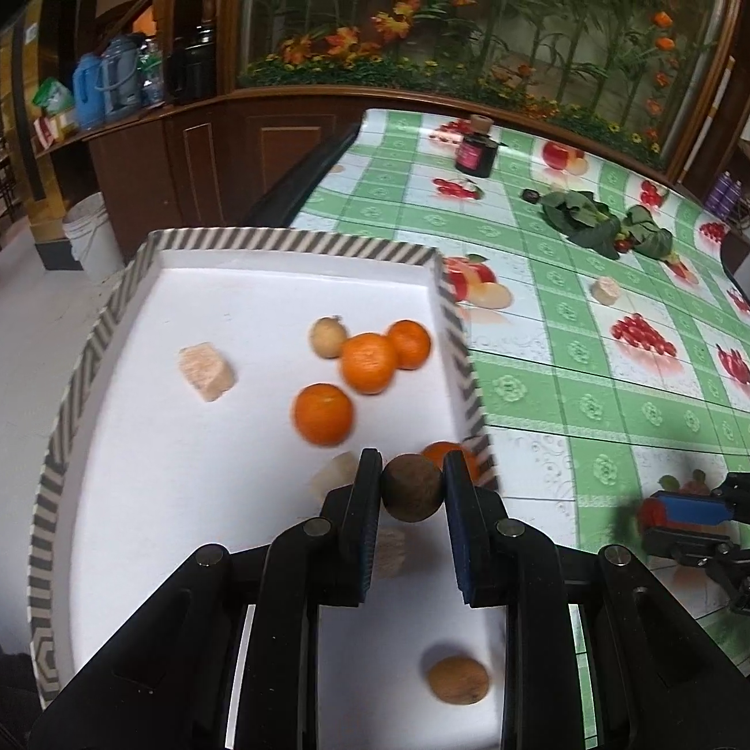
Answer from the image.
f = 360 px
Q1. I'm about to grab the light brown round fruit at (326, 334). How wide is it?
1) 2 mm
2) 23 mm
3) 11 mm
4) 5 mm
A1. 2

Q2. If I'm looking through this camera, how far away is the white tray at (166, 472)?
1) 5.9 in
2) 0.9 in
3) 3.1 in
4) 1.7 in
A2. 1

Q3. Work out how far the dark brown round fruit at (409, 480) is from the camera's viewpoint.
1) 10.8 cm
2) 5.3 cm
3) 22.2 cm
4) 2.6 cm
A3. 1

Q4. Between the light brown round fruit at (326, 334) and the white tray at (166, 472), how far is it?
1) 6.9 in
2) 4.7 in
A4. 2

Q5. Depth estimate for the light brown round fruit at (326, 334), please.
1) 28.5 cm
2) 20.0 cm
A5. 2

